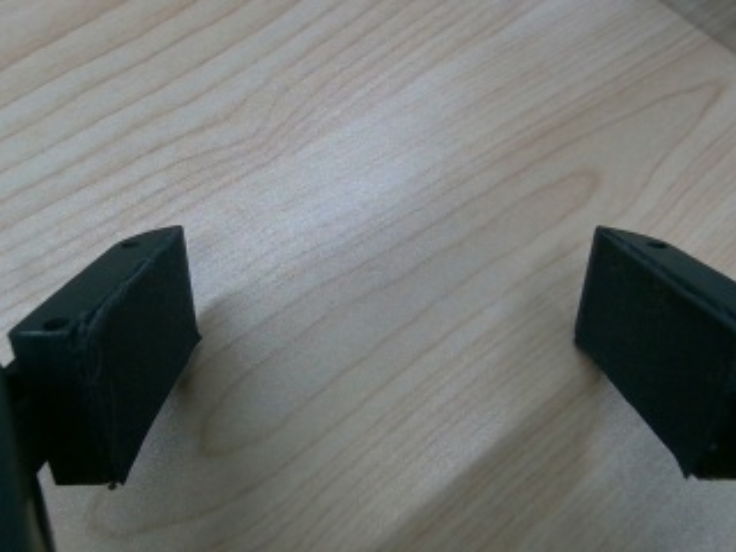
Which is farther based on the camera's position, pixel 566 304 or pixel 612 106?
pixel 612 106

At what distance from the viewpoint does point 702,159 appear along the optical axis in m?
0.124

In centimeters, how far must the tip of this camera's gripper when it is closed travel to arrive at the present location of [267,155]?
3.8

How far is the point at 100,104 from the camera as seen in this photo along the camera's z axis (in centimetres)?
12.3

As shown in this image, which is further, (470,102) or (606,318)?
(470,102)

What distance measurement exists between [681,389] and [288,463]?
0.217 ft

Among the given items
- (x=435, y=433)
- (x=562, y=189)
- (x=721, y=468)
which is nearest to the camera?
(x=721, y=468)

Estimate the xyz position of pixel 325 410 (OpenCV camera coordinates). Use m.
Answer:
(-0.008, 0.026, 0.097)

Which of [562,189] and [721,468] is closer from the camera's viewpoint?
[721,468]

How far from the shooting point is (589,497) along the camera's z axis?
0.092 meters

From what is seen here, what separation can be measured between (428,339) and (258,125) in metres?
0.067

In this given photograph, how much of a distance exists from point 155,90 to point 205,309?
0.201 feet

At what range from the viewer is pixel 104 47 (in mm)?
130

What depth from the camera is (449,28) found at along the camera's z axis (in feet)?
0.453

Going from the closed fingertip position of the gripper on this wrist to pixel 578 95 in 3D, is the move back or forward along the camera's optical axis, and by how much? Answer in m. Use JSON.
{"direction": "forward", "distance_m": 0.023}

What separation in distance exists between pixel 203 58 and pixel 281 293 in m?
0.070

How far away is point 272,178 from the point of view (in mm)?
117

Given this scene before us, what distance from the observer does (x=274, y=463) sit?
92mm

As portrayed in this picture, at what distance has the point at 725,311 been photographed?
67 millimetres

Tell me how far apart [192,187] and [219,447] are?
0.058m

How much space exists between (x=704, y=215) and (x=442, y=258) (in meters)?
0.064

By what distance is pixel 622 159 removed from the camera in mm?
123

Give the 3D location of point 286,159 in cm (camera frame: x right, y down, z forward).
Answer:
(-1.9, -2.8, 11.9)

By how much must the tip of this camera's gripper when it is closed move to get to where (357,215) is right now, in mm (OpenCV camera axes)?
(-5, -9, 6)

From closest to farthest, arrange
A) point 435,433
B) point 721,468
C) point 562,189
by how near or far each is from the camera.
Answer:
point 721,468, point 435,433, point 562,189

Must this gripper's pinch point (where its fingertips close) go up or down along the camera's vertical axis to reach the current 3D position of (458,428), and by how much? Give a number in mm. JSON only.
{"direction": "down", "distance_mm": 34}

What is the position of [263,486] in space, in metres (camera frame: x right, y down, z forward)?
(-0.019, 0.038, 0.091)
